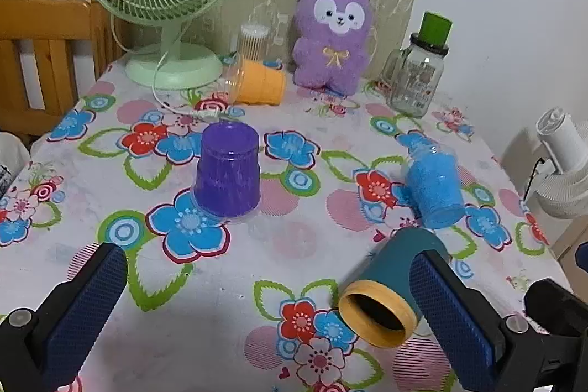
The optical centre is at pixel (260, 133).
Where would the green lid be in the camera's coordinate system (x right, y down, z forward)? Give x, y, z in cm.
[28.6, -19.9, 49.7]
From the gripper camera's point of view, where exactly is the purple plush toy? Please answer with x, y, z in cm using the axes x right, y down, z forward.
[11.4, -19.7, 55.0]
